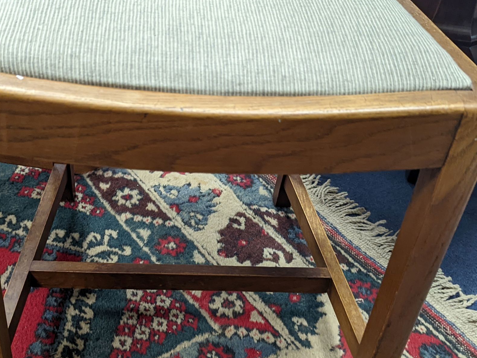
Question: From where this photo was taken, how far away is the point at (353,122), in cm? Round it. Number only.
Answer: 43

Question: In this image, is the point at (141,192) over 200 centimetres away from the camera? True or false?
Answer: False

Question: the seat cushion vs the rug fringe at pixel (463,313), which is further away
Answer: rug fringe

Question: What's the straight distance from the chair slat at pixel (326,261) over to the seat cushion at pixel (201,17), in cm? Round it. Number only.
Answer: 30

